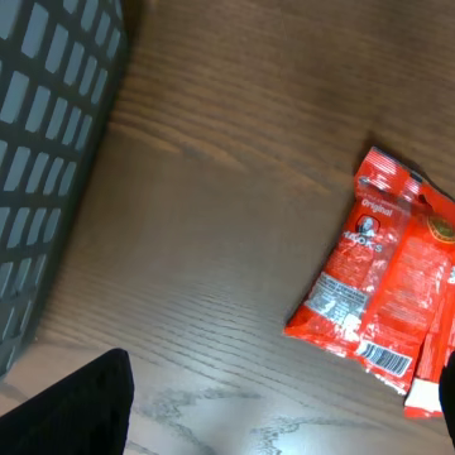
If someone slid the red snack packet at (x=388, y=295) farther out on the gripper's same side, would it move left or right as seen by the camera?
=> right
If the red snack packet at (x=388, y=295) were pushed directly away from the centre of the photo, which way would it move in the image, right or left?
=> right
